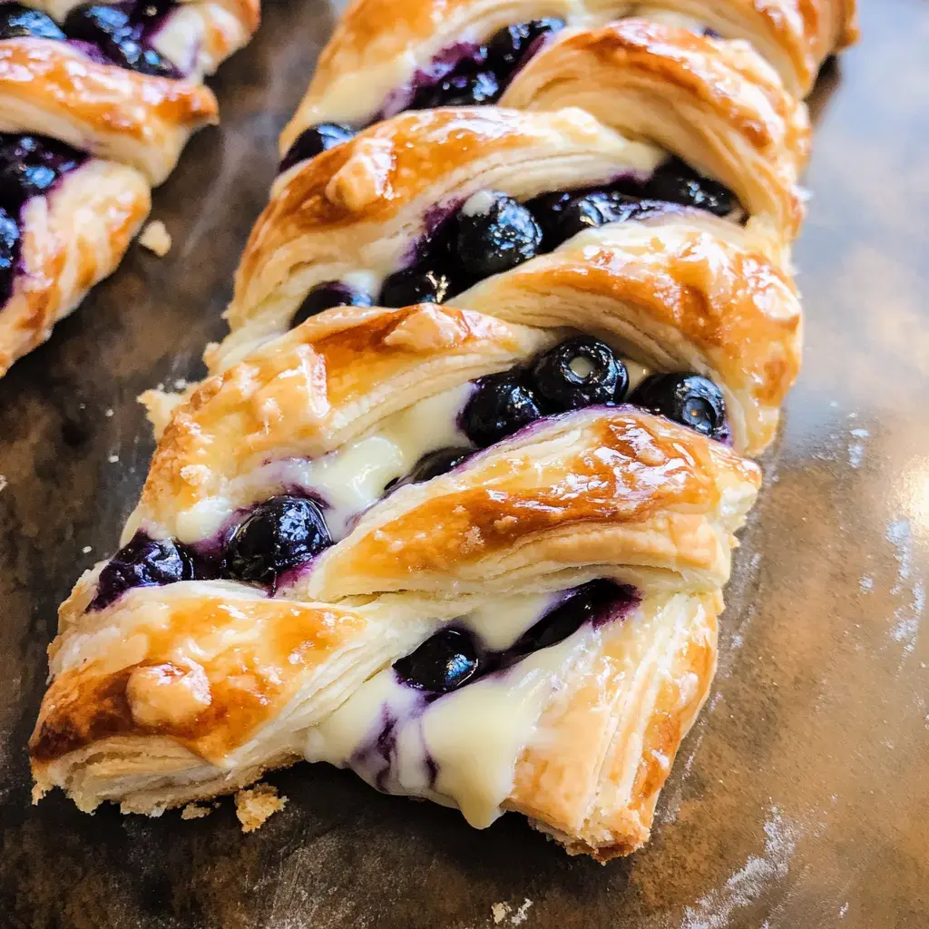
Query: The blueberry pastry braid at x=410, y=577 — how wide is it in reality? In centimeters, please.
Result: About 9.8 centimetres.
Query: The blueberry pastry braid at x=410, y=577 to the blueberry at x=571, y=616, how far? In centimeters, please.
Result: About 2.4 centimetres.
Query: real length of the blueberry at x=571, y=616? In centimeters, please.
Result: About 1.8 centimetres.
